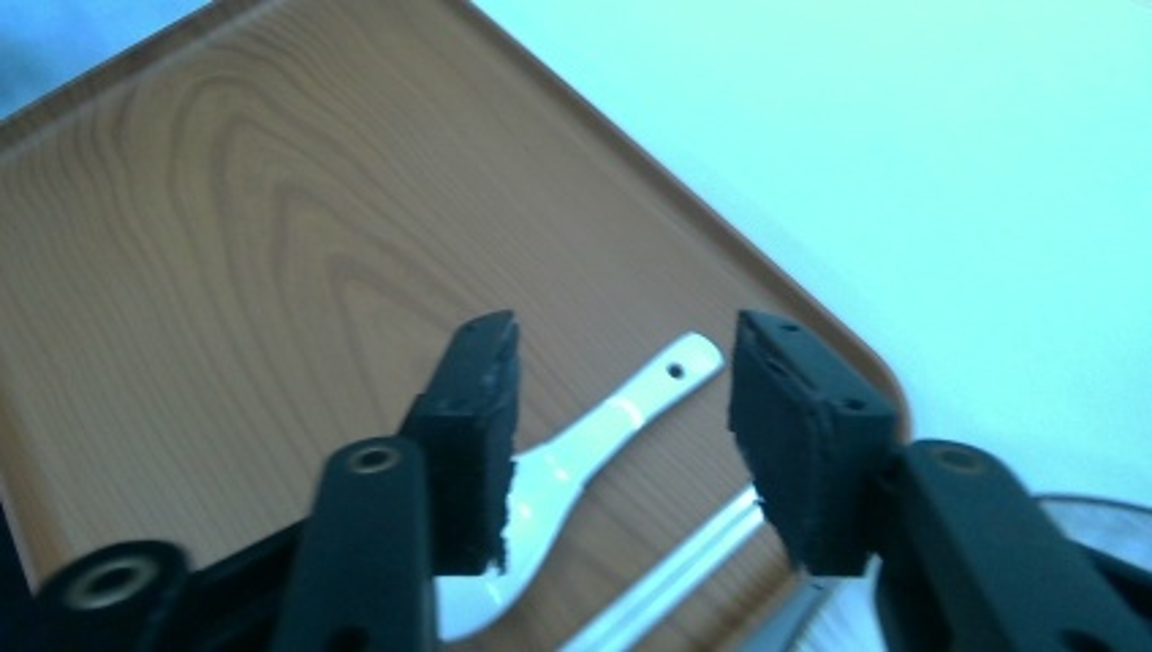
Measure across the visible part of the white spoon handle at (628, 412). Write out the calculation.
Real size ≈ 7.2 cm
Opposite edges: (554, 469), (716, 345)
Size in pixels = √((716 − 554)² + (469 − 345)²) = 204 px
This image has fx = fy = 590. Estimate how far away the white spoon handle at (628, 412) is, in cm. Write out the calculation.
Depth = focal length × real size ÷ size in pixels = 590 × 7.2 ÷ 204 = 20.8 cm
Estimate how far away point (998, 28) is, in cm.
26.8
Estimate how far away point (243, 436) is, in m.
0.218
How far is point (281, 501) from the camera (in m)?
0.207
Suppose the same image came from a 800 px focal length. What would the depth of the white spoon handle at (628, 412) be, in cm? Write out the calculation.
Depth = focal length × real size ÷ size in pixels = 800 × 7.2 ÷ 204 = 28.2 cm
